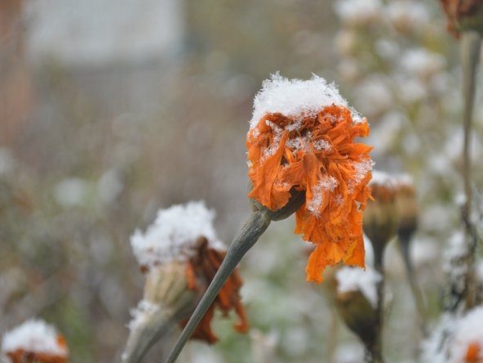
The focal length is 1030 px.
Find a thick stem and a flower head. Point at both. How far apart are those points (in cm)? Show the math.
Thick stem: at (467, 101), depth ≈ 38.4 cm
Flower head: at (312, 166), depth ≈ 28.0 cm
Difference across the image ≈ 6.4 cm
Depth difference = 38.4 - 28.0 = 10.4 cm
Total distance = √(difference across the image² + depth difference²) = √(6.4² + 10.4²) = 12.2 cm
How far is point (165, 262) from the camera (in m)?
0.343
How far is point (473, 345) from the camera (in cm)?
35.4
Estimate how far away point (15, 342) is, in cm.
36.1
